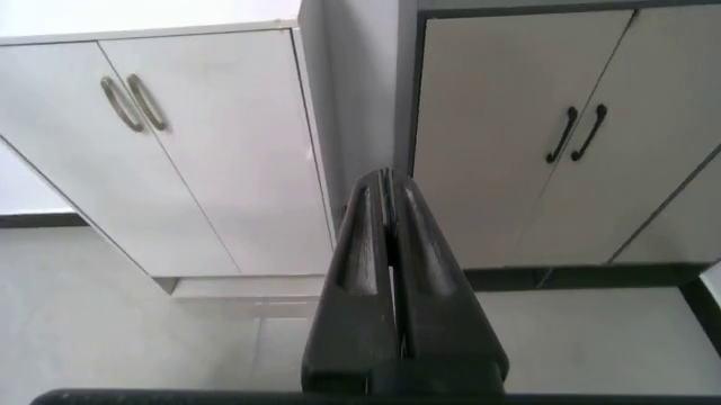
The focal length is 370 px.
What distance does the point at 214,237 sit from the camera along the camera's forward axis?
1041 millimetres

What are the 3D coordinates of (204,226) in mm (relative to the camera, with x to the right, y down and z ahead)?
(-420, 71, 999)

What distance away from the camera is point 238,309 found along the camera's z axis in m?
1.15

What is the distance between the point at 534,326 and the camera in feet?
3.71

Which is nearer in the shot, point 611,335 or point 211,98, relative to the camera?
point 211,98

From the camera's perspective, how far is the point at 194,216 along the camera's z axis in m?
0.96

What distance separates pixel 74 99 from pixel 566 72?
2.769ft

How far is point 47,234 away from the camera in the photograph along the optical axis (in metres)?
1.26

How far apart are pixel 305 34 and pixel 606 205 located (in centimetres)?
87.2

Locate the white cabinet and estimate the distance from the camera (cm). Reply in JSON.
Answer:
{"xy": [180, 146], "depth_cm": 74.5}

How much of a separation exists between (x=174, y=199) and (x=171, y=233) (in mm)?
183

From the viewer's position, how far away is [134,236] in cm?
107.1

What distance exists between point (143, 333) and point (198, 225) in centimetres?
41.6

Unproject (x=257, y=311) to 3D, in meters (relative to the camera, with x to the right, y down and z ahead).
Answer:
(-0.317, 0.345, 1.145)

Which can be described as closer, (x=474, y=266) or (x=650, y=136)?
(x=650, y=136)

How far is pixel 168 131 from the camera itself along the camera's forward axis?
708 millimetres

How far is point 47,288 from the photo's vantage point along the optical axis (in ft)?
3.83

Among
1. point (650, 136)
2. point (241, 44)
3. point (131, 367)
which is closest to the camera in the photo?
point (241, 44)
